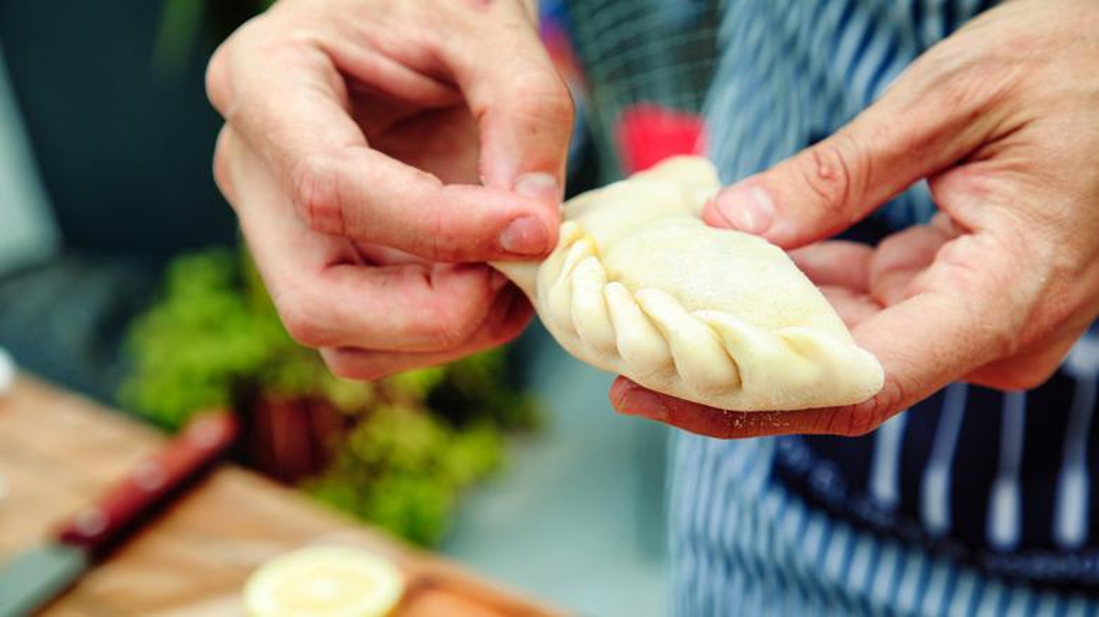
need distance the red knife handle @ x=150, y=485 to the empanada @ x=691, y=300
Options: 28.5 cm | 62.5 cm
28.5 cm
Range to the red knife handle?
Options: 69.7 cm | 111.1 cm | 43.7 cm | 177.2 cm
43.7 cm
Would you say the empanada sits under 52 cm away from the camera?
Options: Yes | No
Yes
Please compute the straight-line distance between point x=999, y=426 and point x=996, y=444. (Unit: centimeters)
0.6 cm.
